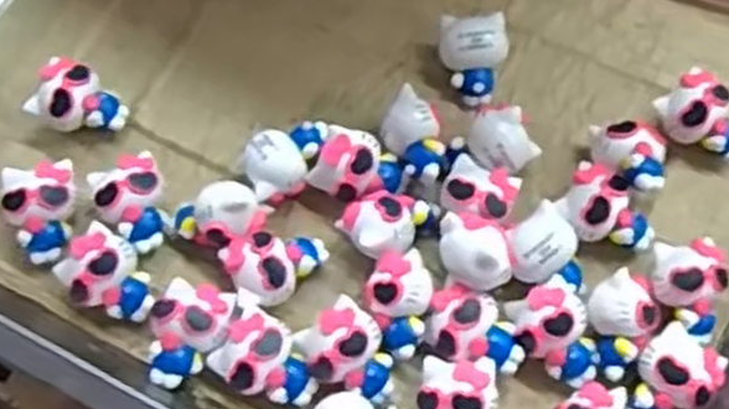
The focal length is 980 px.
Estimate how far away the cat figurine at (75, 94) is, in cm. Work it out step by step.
Edges: (38, 75), (127, 120)
True size ≈ 3.8 cm
Apparent size = sqrt((127 - 38)^2 + (120 - 75)^2) = 100 px
Depth = focal length * true size / apparent size = 980 * 3.8 / 100 = 37.2 cm
